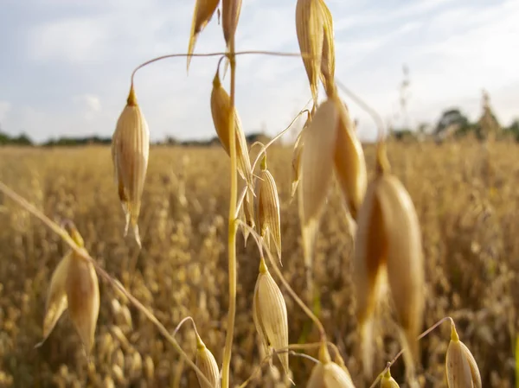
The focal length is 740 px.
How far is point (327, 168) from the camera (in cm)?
9.3
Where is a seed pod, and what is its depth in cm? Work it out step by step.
Pixel: (389, 257)
Endpoints: (381, 142), (408, 370)
Size in pixels = sqrt((408 - 381)^2 + (370 - 142)^2) = 230 px
Real size: about 2.6 cm
Depth = focal length * real size / size in pixels = 740 * 2.6 / 230 = 8.4 cm
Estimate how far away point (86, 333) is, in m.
0.125
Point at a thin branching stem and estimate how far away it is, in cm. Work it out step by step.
Pixel: (209, 55)
Endpoints: (133, 69), (299, 54)
Size in pixels = sqrt((299 - 133)^2 + (69 - 54)^2) = 167 px
Real size: about 2.5 cm
Depth = focal length * real size / size in pixels = 740 * 2.5 / 167 = 11.1 cm
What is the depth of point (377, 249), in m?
0.085
